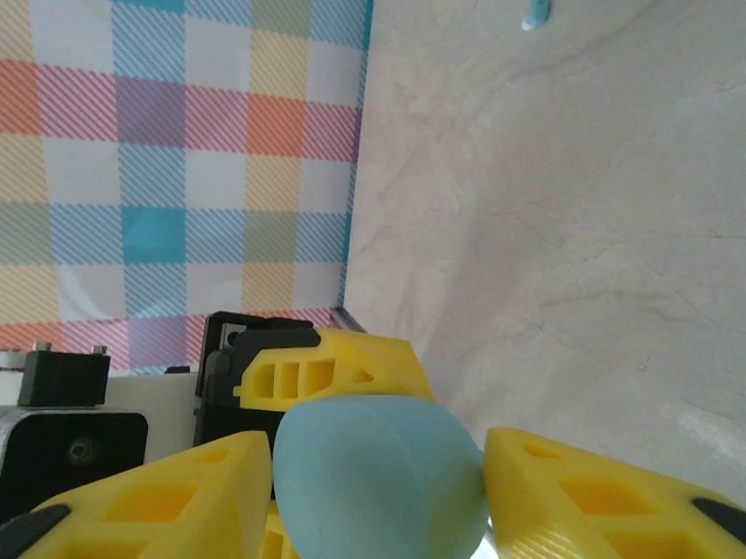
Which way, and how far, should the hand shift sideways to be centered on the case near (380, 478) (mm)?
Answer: right: 1 mm
